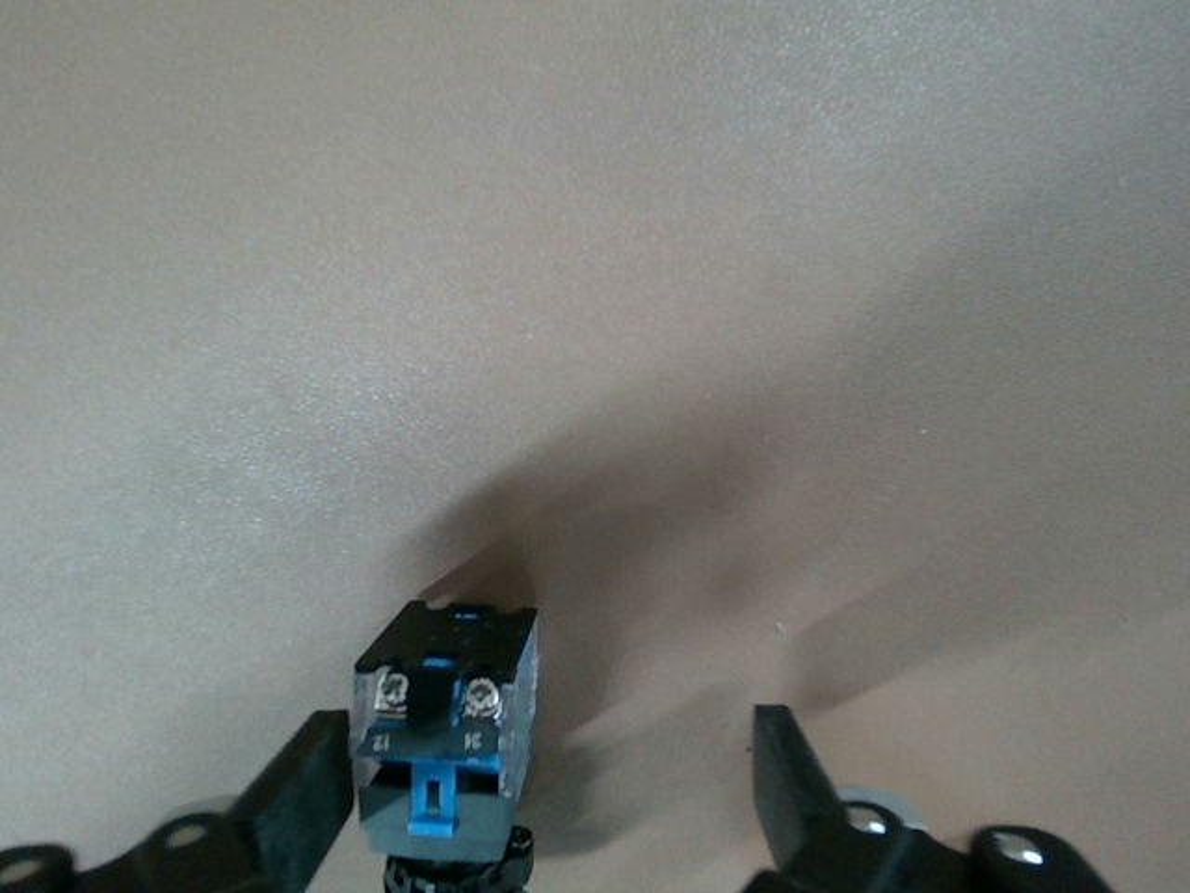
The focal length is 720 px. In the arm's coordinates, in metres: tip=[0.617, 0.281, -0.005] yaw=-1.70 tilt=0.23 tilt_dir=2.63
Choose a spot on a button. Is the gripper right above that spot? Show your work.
Button: at (432, 797)
Where the gripper would land: (556, 721)
Error right in the image ~ -0.017 m
Error up in the image ~ 0.011 m (measured in the arm's xy plane; from this camera angle, the point appears below the landing spot)
Image right, in the arm's axes = (cos(yaw), sin(yaw)) = (cos(-1.70), sin(-1.70)) = (-0.129, -0.992)
Image up, in the arm's axes = (-sin(yaw), cos(yaw)) = (0.992, -0.129)
Move = error right * image right + error up * image up = -0.017 * (-0.129, -0.992) + 0.011 * (0.992, -0.129) = (0.013, 0.015) m
New position = tip + move = (0.617, 0.281) + (0.013, 0.015) = (0.630, 0.296) m
Distance to move = sqrt(0.013**2 + 0.015**2) = 0.01985 m
Lined up (within 0.02 m)? 0.01985 < 0.02, so yes
